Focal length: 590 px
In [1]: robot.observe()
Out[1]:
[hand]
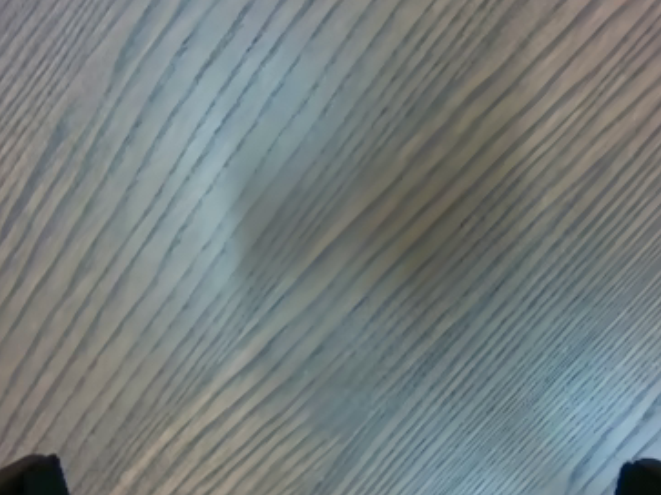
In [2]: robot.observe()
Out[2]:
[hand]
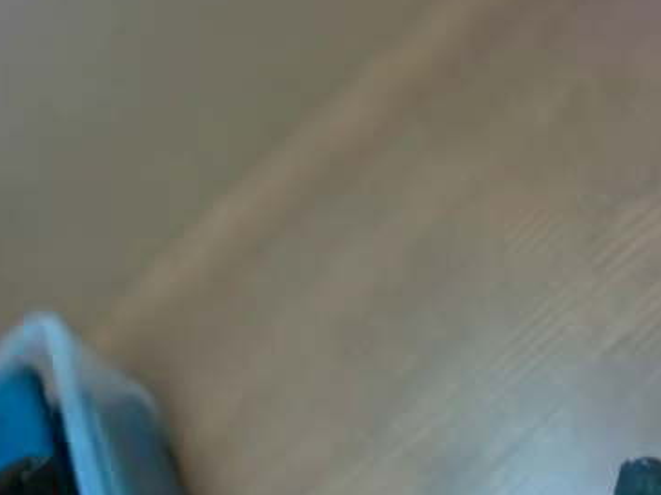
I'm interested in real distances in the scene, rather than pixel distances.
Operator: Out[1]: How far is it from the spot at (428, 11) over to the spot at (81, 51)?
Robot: The distance is about 5.8 inches.
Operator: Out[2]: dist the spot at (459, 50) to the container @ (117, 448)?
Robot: About 20.9 inches.
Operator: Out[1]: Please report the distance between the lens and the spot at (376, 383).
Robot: Approximately 10.8 inches.
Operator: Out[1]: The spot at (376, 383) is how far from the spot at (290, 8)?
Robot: roughly 6.7 inches
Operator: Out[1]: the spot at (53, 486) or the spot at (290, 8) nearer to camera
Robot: The nearer one is the spot at (53, 486).
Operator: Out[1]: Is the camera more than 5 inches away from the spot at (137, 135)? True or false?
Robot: true
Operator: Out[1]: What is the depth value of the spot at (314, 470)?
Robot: It's 11.1 inches away.
